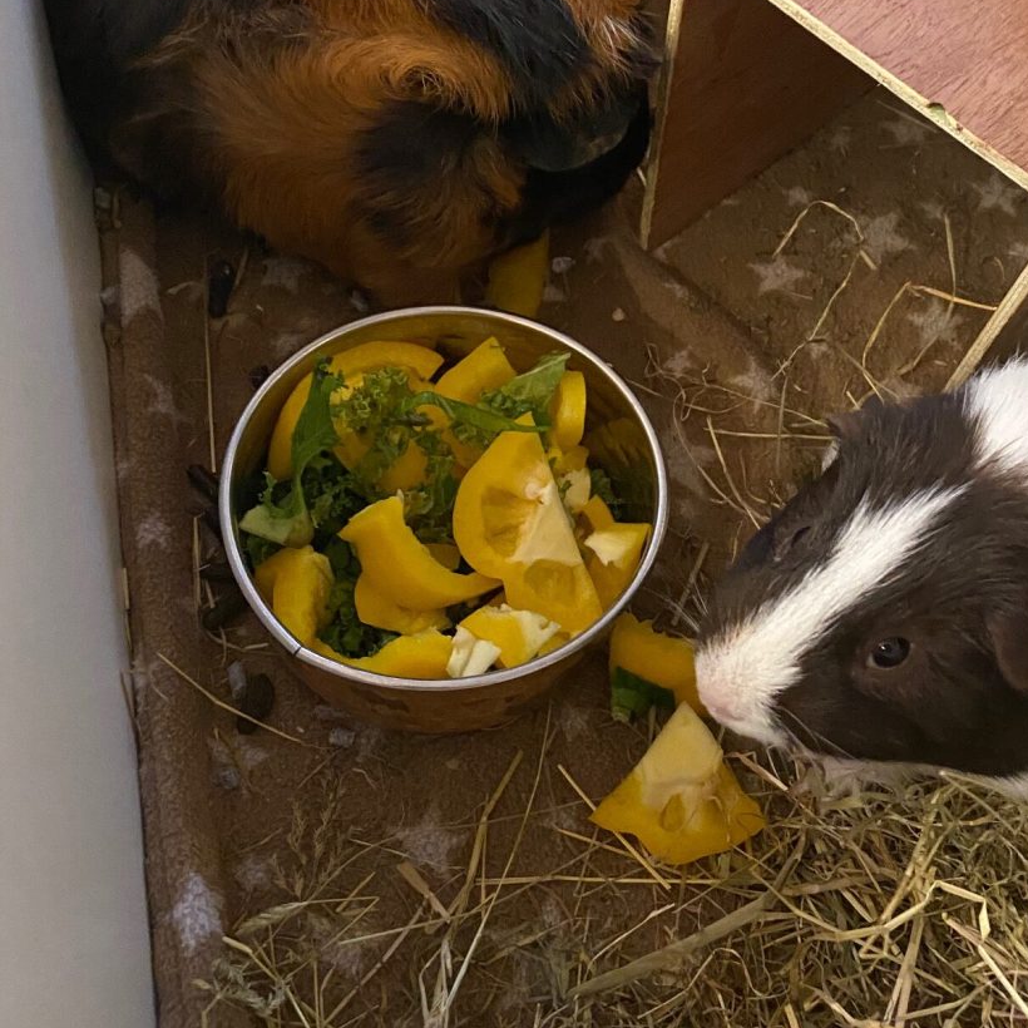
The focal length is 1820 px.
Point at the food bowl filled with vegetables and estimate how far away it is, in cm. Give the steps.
Pixel: (441, 512)
Edges: (240, 581), (655, 436)
Apparent size = sqrt((655 - 240)^2 + (581 - 436)^2) = 440 px
Real size ≈ 13.8 cm
Depth = focal length * real size / apparent size = 1820 * 13.8 / 440 = 57.1 cm
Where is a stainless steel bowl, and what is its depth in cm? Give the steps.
Pixel: (429, 693)
Edges: (390, 725), (466, 310)
Apparent size = sqrt((466 - 390)^2 + (725 - 310)^2) = 422 px
Real size ≈ 13.3 cm
Depth = focal length * real size / apparent size = 1820 * 13.3 / 422 = 57.4 cm
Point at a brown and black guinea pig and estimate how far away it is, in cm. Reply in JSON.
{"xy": [327, 45], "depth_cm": 57.9}
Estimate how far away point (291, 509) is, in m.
0.567
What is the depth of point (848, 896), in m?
0.563
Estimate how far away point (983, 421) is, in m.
0.527
